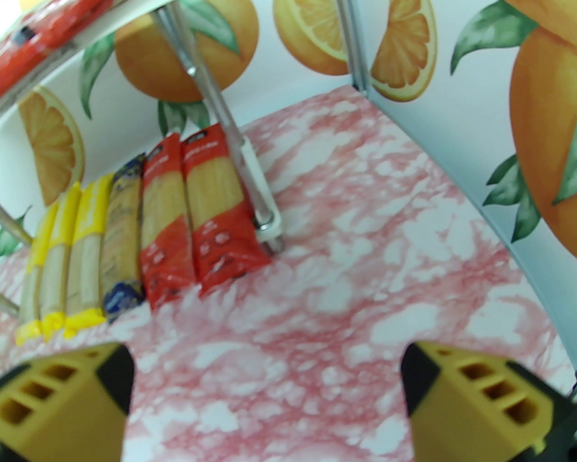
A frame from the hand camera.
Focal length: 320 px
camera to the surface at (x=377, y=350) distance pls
Depth: 321 millimetres.

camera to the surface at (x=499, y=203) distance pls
Depth: 383 millimetres.

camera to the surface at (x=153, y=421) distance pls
Depth: 316 millimetres.

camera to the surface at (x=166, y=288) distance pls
Depth: 317 millimetres.

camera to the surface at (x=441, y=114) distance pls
Depth: 437 millimetres.

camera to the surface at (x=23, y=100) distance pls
Depth: 391 millimetres.

